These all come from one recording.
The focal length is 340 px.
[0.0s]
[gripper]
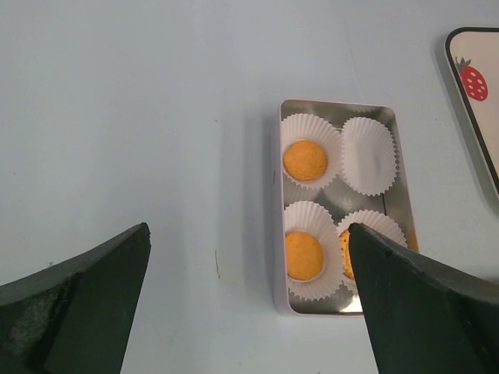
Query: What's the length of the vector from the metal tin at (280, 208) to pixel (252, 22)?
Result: about 0.247 metres
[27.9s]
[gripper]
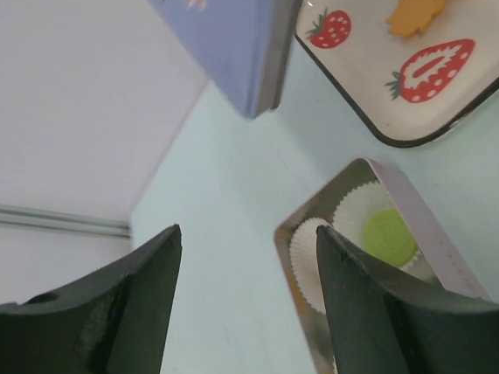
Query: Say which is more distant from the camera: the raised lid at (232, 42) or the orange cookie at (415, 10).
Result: the orange cookie
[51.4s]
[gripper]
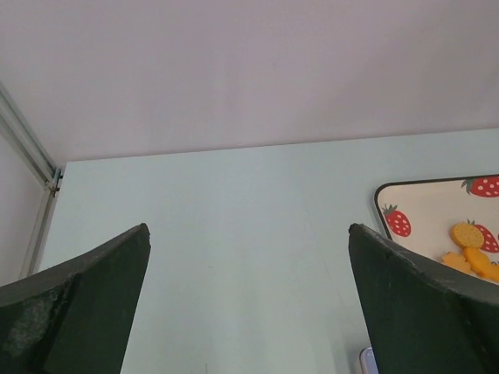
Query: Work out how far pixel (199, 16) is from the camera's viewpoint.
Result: about 0.454 metres
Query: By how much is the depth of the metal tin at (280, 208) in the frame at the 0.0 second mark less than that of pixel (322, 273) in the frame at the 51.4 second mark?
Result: 0.220 metres
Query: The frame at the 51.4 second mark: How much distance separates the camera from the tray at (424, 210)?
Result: about 0.576 metres
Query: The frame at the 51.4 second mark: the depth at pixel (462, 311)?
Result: about 0.069 metres
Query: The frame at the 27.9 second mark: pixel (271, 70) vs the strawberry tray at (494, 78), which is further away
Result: the strawberry tray at (494, 78)
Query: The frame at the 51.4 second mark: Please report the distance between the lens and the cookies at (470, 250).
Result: about 0.515 metres
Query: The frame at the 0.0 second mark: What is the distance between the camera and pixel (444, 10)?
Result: about 0.456 metres
